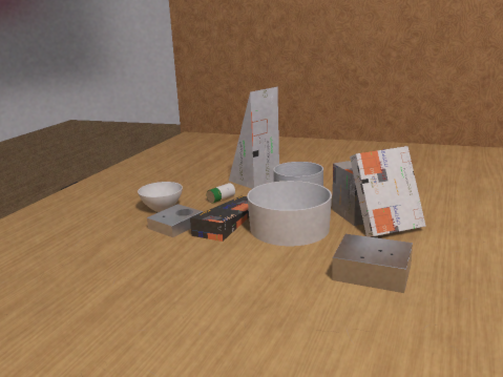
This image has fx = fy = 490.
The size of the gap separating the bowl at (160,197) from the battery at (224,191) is 4.8 centimetres.
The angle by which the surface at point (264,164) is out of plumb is 0°.
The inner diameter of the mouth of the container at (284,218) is 12.5 centimetres.
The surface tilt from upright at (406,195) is 26°.
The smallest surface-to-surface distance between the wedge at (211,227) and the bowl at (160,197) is 7.3 centimetres.
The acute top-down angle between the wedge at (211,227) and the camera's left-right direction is 66°.
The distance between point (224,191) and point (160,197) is 12.8 centimetres.
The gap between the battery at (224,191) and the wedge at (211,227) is 0.9 centimetres.
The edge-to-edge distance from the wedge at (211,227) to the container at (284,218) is 1.6 centimetres.
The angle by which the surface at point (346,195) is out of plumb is 0°.
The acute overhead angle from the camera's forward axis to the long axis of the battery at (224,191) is 48°.
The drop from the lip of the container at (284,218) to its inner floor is 5.0 centimetres.
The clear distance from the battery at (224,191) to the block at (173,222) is 7.1 centimetres.
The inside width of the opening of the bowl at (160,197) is 7.8 centimetres.
